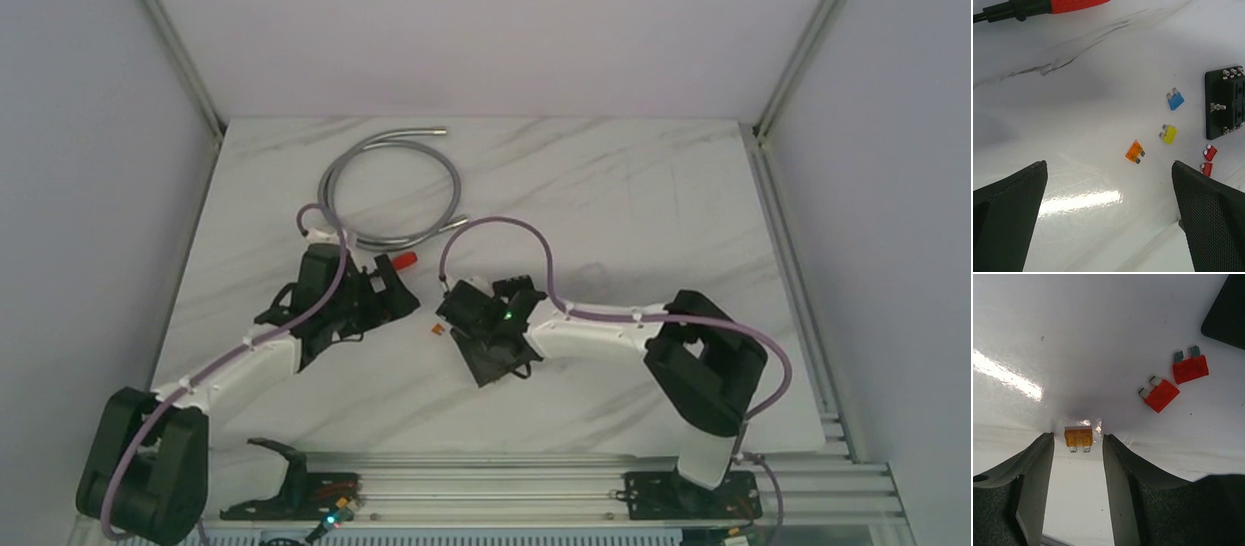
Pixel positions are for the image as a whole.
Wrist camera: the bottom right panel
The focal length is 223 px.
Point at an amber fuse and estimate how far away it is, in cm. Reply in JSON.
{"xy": [1079, 436], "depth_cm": 15.2}
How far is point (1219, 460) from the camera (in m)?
0.164
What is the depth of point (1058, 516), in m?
0.198
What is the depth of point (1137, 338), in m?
0.124
